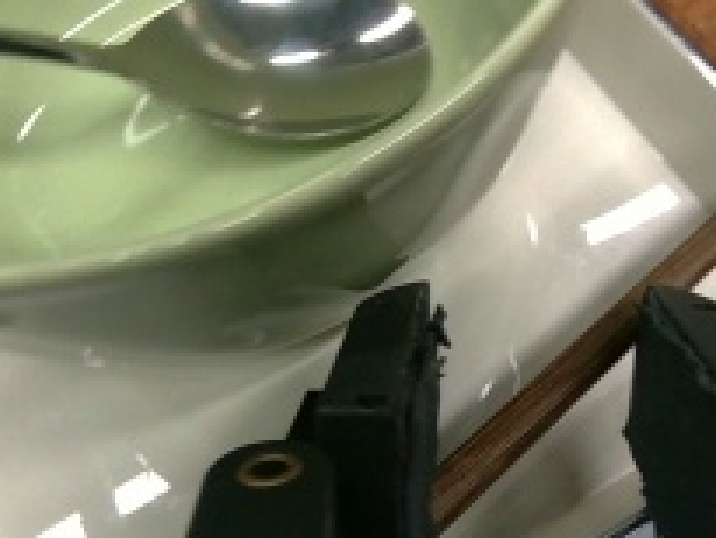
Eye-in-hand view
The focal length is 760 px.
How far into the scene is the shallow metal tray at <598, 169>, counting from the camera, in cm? Somewhere near 14 cm.
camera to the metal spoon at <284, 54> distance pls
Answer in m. Approximately 0.13 m.
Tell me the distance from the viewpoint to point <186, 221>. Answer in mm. It's roughly 136 mm from the lens.
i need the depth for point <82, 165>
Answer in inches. 6 in or so.
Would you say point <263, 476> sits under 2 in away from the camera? Nope.
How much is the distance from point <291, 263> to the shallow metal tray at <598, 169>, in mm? roughly 83 mm
